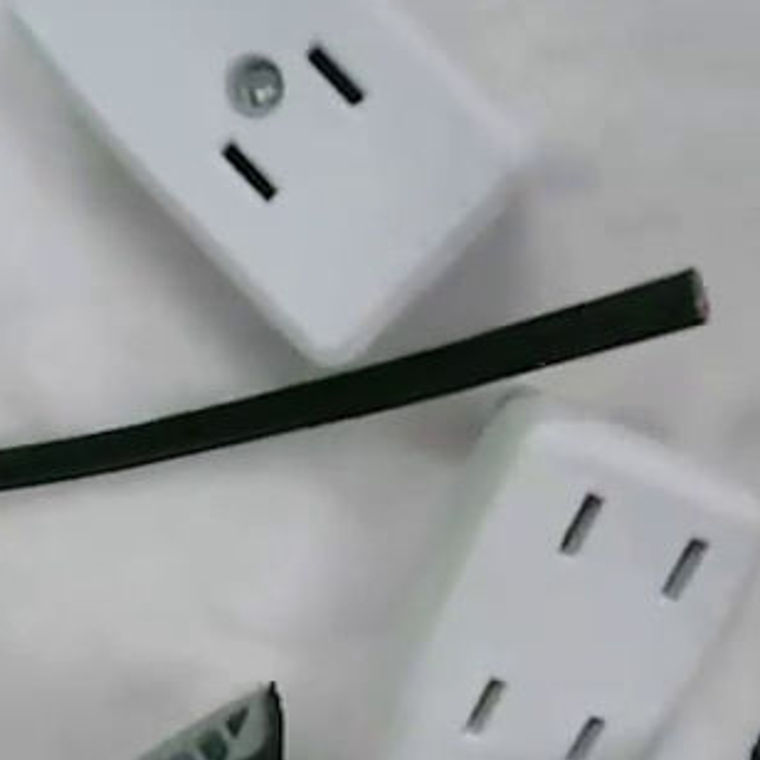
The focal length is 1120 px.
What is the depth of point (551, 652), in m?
0.129
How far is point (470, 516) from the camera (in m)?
0.126
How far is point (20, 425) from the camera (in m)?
0.128
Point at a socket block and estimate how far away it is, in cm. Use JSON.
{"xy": [576, 635], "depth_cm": 12.8}
